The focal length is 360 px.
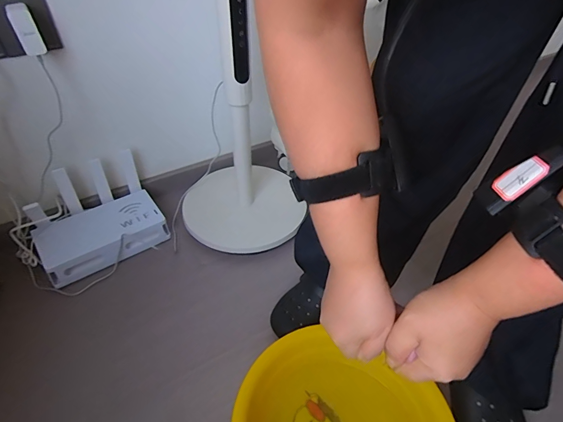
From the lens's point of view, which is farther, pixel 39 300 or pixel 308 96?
pixel 39 300

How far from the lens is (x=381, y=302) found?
29.8 centimetres

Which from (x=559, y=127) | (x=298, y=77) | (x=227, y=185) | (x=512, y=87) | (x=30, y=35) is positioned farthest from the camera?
(x=227, y=185)

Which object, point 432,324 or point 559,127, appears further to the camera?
point 559,127

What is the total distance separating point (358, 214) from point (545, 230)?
0.400 feet

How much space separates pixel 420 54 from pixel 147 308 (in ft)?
2.053

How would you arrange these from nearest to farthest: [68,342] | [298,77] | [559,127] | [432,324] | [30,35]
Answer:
[298,77] → [432,324] → [559,127] → [30,35] → [68,342]

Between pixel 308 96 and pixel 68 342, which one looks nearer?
pixel 308 96

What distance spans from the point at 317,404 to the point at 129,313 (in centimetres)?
38.6

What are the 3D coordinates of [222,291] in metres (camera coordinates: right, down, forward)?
(-0.117, 0.162, 0.719)

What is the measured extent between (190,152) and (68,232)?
340 millimetres

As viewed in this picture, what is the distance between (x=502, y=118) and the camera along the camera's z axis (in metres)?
0.455

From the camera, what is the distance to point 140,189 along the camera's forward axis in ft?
2.837

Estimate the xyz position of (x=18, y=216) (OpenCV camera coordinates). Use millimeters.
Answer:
(-568, 11, 778)

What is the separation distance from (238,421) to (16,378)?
0.400 meters

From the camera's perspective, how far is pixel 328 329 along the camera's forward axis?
324 millimetres

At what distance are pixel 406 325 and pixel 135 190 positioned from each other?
0.765 metres

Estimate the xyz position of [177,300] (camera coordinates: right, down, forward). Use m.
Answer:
(-0.205, 0.176, 0.708)

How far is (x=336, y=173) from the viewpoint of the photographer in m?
0.272

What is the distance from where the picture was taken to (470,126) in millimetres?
447

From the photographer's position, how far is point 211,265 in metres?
0.767

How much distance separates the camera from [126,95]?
76.7 cm

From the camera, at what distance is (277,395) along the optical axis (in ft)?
1.803
